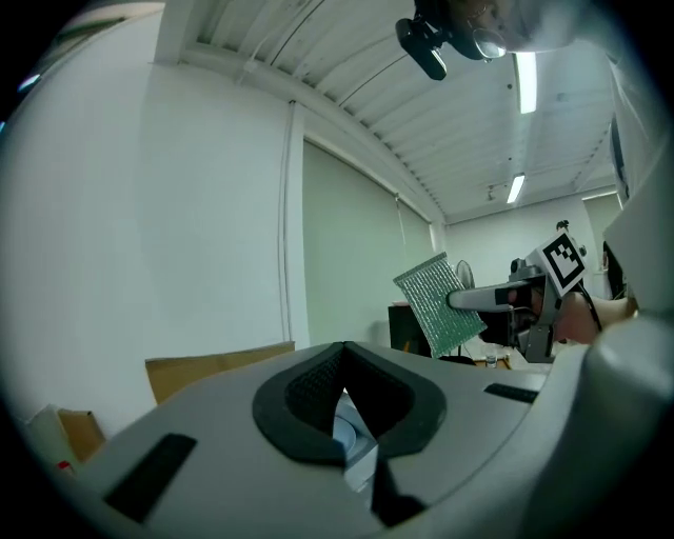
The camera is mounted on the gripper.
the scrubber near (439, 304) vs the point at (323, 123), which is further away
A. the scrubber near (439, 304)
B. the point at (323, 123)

B

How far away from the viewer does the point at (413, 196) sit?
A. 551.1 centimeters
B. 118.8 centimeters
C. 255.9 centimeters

C

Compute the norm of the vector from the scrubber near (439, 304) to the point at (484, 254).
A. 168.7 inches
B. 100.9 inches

A

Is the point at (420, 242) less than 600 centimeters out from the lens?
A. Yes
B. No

A

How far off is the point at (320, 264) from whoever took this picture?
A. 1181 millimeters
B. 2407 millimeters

A

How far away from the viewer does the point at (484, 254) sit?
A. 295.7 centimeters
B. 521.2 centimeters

A

